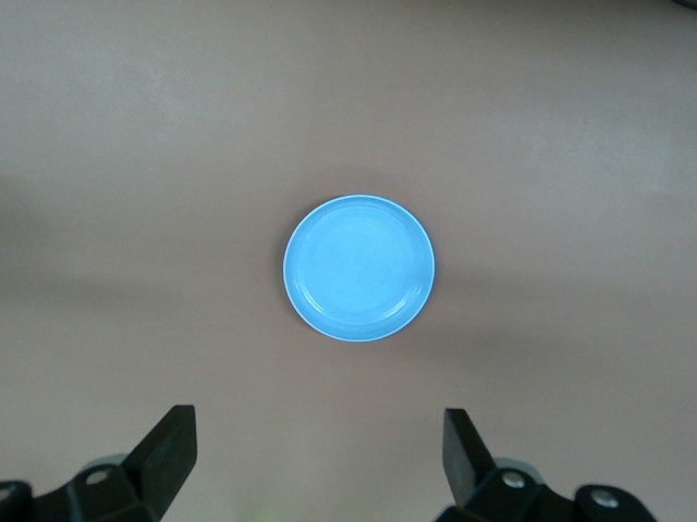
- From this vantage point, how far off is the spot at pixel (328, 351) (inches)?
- Approximately 23.5 inches.
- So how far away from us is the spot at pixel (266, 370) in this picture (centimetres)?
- Its depth is about 59.8 centimetres.
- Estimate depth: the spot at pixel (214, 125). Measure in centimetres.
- I'd say 52.3 centimetres.
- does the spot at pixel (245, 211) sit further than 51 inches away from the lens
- no
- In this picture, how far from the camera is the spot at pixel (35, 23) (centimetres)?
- Estimated at 48.9 centimetres.
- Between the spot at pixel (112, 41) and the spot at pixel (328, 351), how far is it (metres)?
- About 0.475 metres apart.
